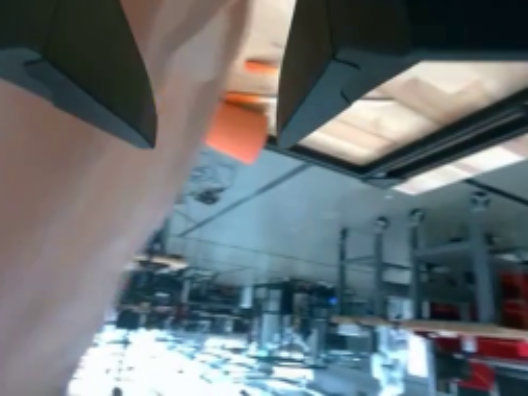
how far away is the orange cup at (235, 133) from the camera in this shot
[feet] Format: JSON {"result_ft": 1.7}
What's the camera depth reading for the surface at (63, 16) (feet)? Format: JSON {"result_ft": 0.2}
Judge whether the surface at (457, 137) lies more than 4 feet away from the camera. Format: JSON {"result": false}
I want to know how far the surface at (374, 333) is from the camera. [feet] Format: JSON {"result_ft": 11.2}
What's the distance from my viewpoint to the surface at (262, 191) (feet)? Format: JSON {"result_ft": 10.2}
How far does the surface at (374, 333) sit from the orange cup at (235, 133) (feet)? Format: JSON {"result_ft": 11.2}
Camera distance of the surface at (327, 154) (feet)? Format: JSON {"result_ft": 2.1}
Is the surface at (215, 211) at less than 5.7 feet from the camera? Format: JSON {"result": false}
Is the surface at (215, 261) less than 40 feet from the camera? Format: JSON {"result": true}
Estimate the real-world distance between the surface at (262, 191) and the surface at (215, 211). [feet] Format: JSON {"result_ft": 2.8}
